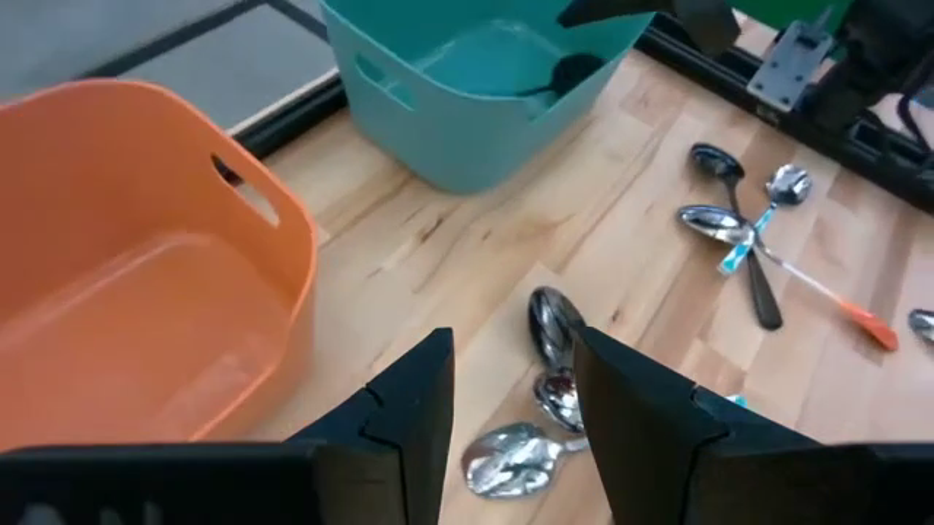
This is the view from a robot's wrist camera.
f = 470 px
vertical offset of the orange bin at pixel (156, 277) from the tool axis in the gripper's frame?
Down by 60mm
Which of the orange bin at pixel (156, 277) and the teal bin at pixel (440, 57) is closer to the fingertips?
The orange bin
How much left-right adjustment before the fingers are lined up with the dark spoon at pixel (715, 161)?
Right by 221mm
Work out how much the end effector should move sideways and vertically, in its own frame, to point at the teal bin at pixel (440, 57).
Left by 44mm; up by 92mm
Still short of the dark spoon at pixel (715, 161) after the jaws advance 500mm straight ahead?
No
